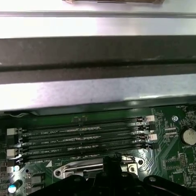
Next, the distance between the spot at pixel (13,17) and the case wall located at (93,89). Measure in centimeters. -> Close to 23.2 cm.
How long would a straight line from the spot at pixel (194,6) to the spot at pixel (130,6) be? Measure in centimeters. -> approx 10.5 cm
Depth of the case wall located at (93,89) from the viewer? Measure in centimeters. -> 4.4 cm from the camera.
The spot at pixel (194,6) and the spot at pixel (97,134): which is further from the camera? -> The spot at pixel (194,6) is the more distant one.
How far off is the spot at pixel (4,142) from whoever took this picture? Measure in centimeters. -> About 17.7 cm from the camera.
Where along the depth axis is the spot at pixel (178,123), counting from the camera? Measure in centimeters. -> Roughly 20.3 cm.
depth from camera for the spot at pixel (130,6)
Measure in centimeters. -> Close to 24.5 cm.
Depth estimate for the spot at pixel (30,8), please. Measure in centimeters. -> Roughly 22.2 cm.
